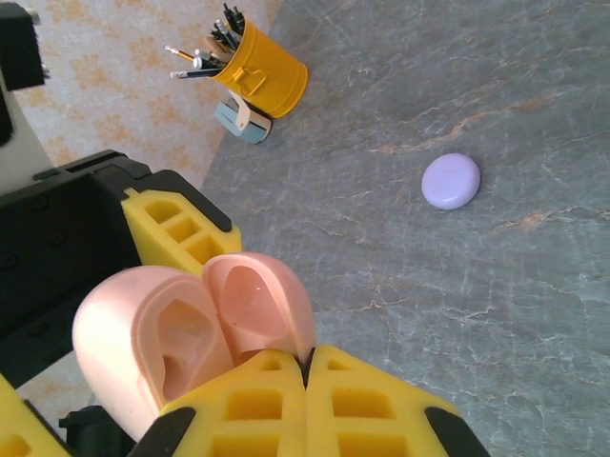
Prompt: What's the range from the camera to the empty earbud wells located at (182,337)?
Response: 7.8 centimetres

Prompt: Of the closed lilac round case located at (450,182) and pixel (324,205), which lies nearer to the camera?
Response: the closed lilac round case located at (450,182)

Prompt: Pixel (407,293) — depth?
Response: 33.2 centimetres

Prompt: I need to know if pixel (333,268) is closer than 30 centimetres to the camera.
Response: nope

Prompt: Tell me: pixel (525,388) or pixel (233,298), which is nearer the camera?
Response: pixel (233,298)

